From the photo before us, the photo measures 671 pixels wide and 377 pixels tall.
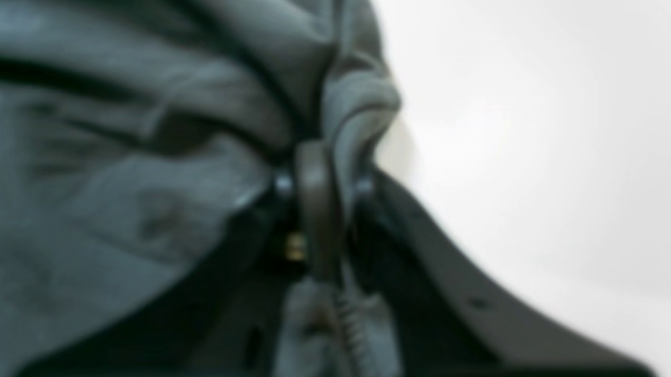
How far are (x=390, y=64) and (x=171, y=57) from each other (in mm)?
81

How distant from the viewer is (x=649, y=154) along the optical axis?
13.1cm

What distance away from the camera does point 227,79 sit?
123 millimetres

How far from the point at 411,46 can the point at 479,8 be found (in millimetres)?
29

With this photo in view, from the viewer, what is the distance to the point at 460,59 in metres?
0.13

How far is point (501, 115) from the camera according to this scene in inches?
5.05

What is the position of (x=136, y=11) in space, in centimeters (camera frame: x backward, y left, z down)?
(-12.2, 7.3, -6.5)

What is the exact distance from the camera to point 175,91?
0.401ft

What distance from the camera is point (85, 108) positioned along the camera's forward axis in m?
0.12

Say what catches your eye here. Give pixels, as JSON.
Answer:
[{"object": "t-shirt", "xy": [103, 155]}]

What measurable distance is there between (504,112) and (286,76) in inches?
3.34

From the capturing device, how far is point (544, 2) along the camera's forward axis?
12.4 centimetres

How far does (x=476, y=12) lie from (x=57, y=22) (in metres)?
0.15

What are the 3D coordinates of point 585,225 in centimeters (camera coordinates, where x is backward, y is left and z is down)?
(-13.3, -10.2, 1.5)

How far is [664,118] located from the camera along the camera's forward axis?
130 mm
